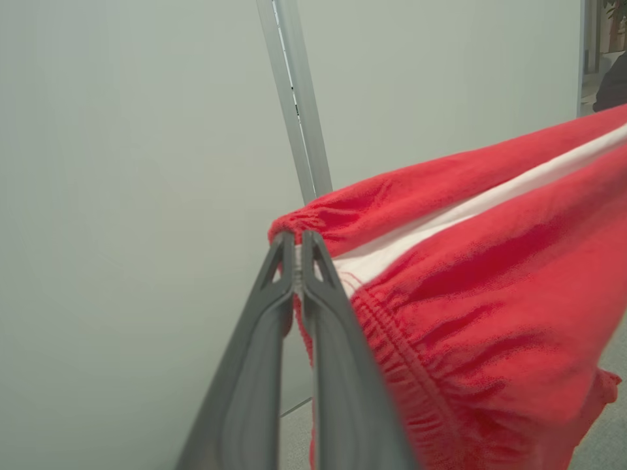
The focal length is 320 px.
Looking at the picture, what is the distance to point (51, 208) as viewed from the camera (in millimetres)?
388

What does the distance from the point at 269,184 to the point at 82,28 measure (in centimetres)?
32.1

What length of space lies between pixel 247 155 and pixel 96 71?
22.7 centimetres

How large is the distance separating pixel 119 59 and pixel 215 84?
0.413ft

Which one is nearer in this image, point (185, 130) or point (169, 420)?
point (185, 130)

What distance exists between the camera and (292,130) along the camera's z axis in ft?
1.713

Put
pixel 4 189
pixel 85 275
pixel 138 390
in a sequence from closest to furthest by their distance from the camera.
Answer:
pixel 4 189, pixel 85 275, pixel 138 390

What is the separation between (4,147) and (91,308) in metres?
0.239

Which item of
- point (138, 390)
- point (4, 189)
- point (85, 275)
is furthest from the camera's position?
point (138, 390)

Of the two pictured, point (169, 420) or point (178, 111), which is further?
point (169, 420)

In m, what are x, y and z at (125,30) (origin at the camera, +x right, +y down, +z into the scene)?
(-0.240, -0.263, 0.376)

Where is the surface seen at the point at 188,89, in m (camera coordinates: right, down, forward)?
(-0.175, -0.207, 0.431)

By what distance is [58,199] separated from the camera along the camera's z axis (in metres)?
0.389

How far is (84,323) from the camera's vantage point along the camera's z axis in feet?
1.437

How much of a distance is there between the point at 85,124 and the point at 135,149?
66 millimetres

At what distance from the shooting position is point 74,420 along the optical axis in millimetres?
470

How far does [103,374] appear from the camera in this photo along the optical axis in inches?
18.51

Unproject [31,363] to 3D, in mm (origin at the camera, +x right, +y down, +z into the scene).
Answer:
(-395, 183, 414)

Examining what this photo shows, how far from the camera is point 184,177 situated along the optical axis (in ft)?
1.507

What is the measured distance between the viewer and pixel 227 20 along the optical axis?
0.430 meters

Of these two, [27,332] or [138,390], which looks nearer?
[27,332]

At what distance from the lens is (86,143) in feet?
1.276
